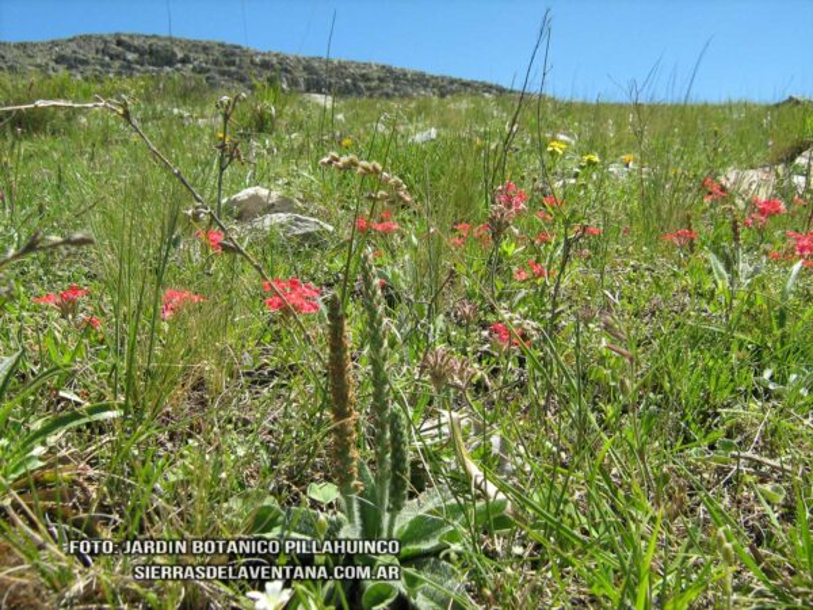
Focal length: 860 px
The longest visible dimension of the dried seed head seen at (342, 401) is 0.096 m.
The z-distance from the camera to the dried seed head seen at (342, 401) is 0.411 m.
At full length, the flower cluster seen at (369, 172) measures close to 0.049 m.
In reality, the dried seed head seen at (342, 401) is 0.011 m wide.
